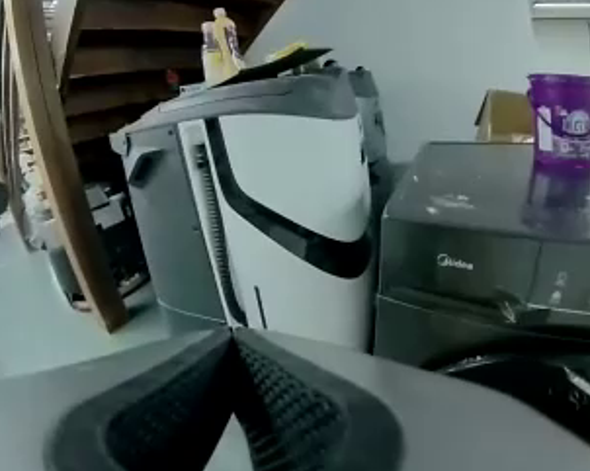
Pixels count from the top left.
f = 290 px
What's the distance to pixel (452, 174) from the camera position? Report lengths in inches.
21.5 in
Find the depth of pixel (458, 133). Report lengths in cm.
155.5 cm
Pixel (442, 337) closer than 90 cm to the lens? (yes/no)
yes
